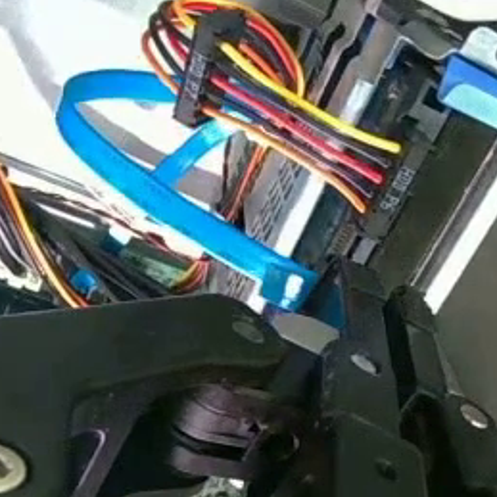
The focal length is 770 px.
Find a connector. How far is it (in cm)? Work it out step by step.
Position in the image: (219, 27)
Edge pixels: (186, 123), (227, 9)
Size in pixels = √((227 − 186)² + (123 − 9)²) = 121 px
True size ≈ 2.5 cm
Depth = focal length × true size / size in pixels = 770 × 2.5 / 121 = 15.9 cm
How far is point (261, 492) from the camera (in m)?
0.11
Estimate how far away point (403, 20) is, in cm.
16.8
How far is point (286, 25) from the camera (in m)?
0.27
